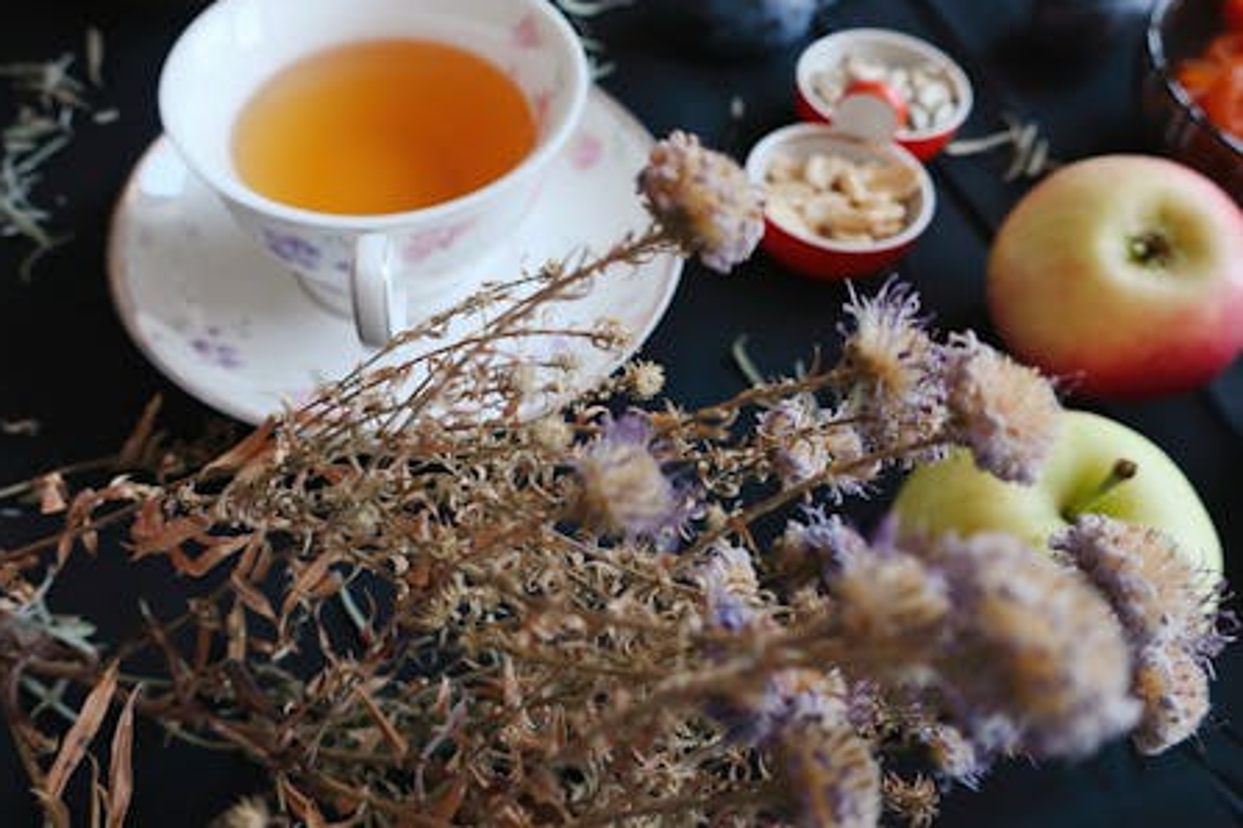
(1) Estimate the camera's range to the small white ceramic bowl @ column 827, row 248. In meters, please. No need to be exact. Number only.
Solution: 0.51
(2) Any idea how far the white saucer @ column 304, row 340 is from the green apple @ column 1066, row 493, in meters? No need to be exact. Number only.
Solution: 0.19
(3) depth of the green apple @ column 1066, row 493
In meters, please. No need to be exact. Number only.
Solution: 0.46
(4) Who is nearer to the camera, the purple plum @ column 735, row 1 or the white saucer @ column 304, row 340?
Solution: white saucer
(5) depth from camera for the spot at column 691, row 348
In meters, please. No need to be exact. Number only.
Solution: 0.51
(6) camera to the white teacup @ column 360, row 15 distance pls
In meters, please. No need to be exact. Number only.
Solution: 0.54
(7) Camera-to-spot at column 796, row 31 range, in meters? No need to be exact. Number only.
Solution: 0.58
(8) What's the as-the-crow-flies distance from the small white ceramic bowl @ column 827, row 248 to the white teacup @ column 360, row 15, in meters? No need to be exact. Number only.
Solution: 0.14
